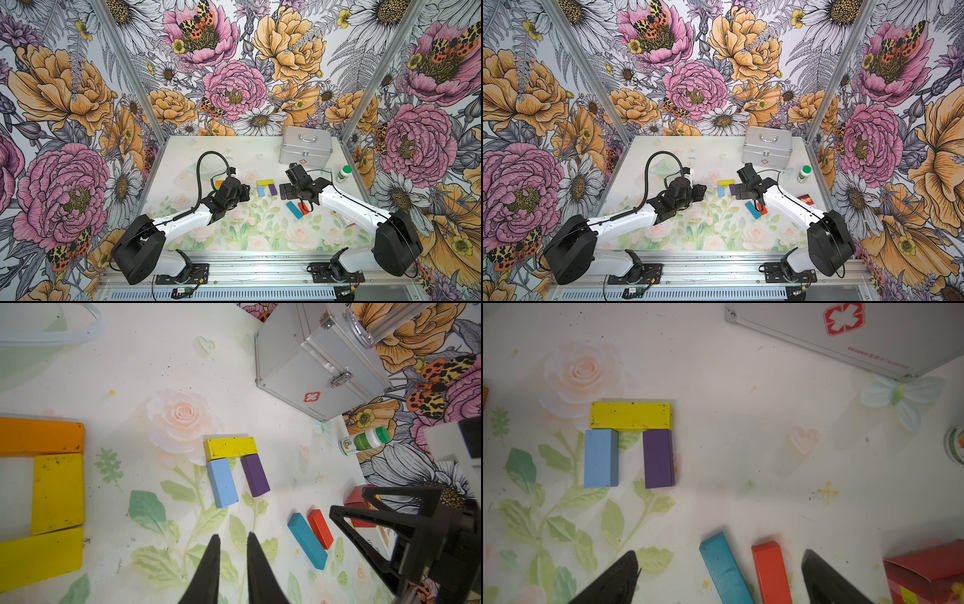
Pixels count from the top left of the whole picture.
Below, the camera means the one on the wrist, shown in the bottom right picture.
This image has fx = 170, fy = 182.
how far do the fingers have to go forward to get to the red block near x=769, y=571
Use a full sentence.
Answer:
The remaining forward travel before the fingers are even with the red block near x=769, y=571 is 0.049 m.
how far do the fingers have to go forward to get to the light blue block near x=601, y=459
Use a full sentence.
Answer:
The remaining forward travel before the fingers are even with the light blue block near x=601, y=459 is 0.100 m.
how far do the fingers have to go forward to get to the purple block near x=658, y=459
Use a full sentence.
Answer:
The remaining forward travel before the fingers are even with the purple block near x=658, y=459 is 0.102 m.
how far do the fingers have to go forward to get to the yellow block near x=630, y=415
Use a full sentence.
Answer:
The remaining forward travel before the fingers are even with the yellow block near x=630, y=415 is 0.125 m.
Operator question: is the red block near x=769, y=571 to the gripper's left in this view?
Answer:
No.
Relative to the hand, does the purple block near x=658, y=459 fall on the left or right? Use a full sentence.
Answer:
For alignment with the purple block near x=658, y=459, the direction of travel is left.
